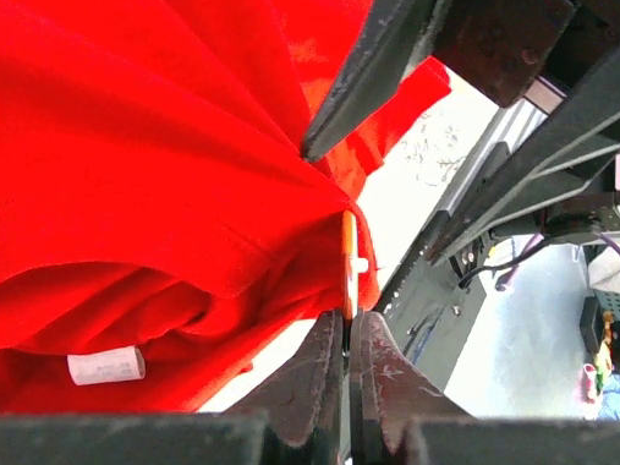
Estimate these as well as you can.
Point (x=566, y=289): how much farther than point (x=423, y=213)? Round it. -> ~29 centimeters
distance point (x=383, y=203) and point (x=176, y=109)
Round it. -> ~28 centimeters
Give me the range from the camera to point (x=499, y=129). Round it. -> ~62 centimeters
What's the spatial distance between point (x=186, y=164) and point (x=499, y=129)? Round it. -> ~54 centimeters
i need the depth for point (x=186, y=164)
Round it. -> ~17 centimeters
